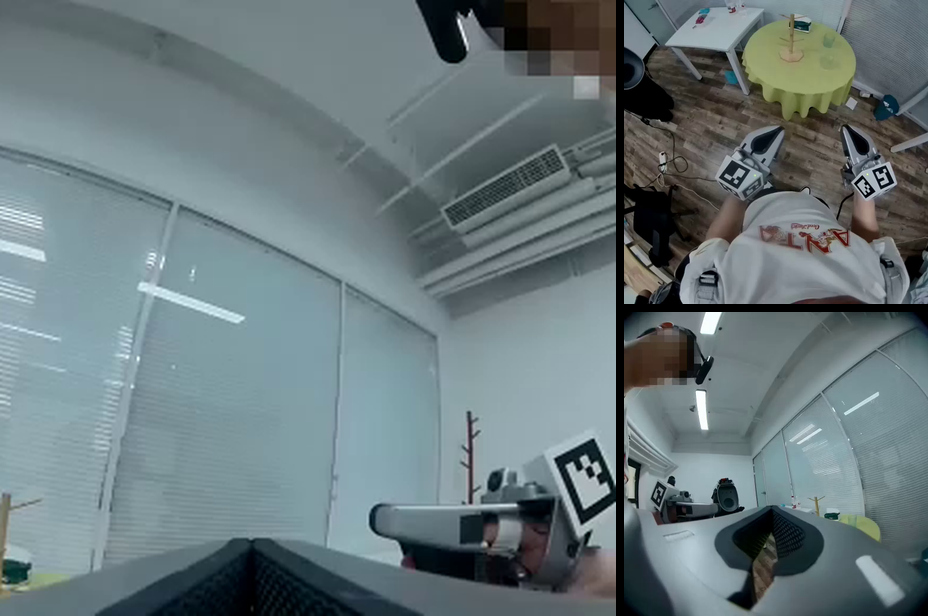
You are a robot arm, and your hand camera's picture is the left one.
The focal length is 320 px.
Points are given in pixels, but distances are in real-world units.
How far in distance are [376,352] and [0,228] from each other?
6.893 ft

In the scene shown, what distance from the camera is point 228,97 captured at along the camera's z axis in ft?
7.034

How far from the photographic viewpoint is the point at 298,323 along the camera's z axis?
1.726 m

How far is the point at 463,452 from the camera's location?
221.2 centimetres

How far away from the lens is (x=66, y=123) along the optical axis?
1.309 metres

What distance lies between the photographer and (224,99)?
6.907ft

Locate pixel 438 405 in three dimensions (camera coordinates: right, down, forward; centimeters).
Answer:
(101.3, 71.0, 233.8)

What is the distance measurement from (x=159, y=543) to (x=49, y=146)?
186.6cm

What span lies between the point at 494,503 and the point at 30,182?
1.797 metres

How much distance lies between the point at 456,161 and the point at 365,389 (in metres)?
1.979

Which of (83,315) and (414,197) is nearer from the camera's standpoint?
(83,315)

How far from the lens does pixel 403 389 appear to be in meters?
2.120

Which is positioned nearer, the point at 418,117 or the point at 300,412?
the point at 300,412

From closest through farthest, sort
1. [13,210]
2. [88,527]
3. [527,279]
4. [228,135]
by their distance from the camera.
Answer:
[88,527], [13,210], [228,135], [527,279]

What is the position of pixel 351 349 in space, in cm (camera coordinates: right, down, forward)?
(26.2, 24.0, 192.1)

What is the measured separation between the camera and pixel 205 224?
5.276 feet

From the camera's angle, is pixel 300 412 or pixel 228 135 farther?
pixel 228 135

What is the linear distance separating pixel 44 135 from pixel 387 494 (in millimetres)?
2688

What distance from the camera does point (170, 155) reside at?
64.17 inches

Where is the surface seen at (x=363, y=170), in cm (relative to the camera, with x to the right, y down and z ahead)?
(47.3, -114.4, 267.9)

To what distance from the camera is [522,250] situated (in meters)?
2.213

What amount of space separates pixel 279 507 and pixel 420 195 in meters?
2.626

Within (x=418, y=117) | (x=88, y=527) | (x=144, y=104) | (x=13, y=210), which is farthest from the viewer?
(x=418, y=117)
